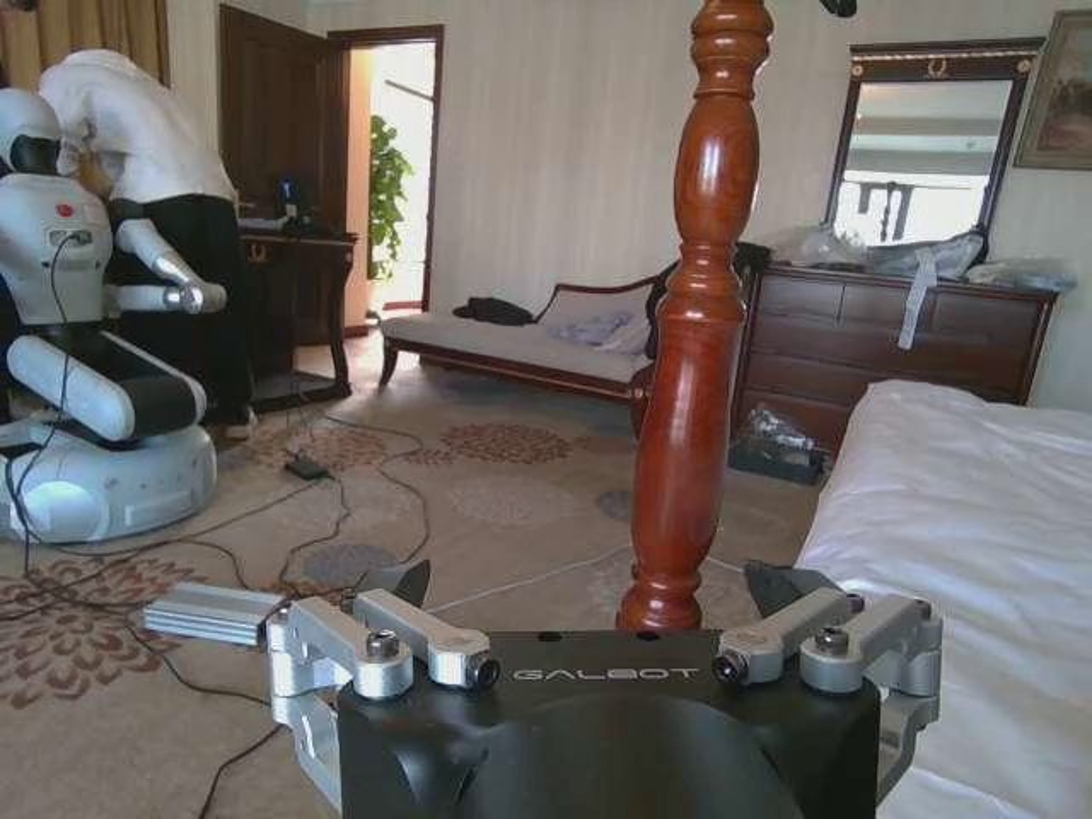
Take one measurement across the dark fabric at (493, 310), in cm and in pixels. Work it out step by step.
Physical size ≈ 41.4 cm
Edges: (466, 305), (533, 319)
Apparent size = sqrt((533 - 466)^2 + (319 - 305)^2) = 68 px
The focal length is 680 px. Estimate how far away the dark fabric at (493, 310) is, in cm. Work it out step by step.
Depth = focal length * physical size / apparent size = 680 * 41.4 / 68 = 414.0 cm
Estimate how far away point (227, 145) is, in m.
3.884
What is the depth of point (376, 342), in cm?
482.9
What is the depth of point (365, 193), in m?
4.913
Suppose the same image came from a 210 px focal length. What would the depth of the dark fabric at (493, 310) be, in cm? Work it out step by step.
Depth = focal length * physical size / apparent size = 210 * 41.4 / 68 = 127.9 cm
